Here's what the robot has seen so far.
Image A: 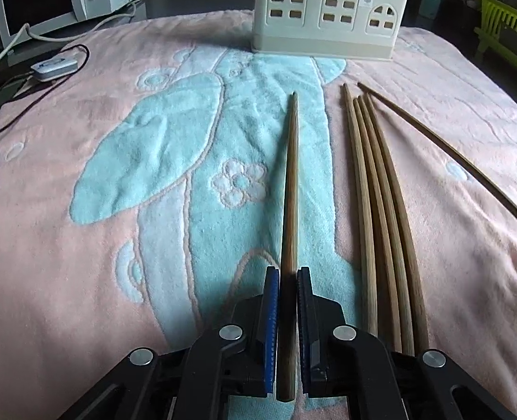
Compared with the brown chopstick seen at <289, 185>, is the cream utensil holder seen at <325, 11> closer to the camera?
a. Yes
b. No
b.
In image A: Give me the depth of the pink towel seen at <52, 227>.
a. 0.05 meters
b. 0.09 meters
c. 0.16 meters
c.
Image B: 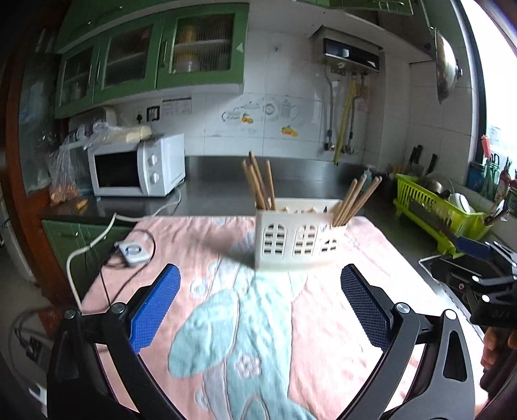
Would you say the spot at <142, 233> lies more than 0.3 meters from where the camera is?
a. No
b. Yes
b.
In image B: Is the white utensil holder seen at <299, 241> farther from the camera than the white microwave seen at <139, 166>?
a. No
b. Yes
a.
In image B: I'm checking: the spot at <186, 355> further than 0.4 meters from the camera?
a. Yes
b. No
b.
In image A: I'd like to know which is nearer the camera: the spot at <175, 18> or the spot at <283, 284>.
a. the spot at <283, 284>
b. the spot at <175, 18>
a.
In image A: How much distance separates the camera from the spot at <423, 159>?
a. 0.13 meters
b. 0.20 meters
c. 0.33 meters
b.
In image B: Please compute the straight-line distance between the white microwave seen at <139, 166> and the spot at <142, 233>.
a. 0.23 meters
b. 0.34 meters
b.
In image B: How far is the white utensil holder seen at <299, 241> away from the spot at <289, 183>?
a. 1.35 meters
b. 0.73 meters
b.
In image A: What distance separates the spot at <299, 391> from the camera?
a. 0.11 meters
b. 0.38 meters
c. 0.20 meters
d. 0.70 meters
a.
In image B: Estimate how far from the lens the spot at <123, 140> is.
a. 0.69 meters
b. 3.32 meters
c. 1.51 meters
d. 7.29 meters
a.
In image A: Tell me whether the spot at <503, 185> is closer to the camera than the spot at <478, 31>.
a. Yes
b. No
a.
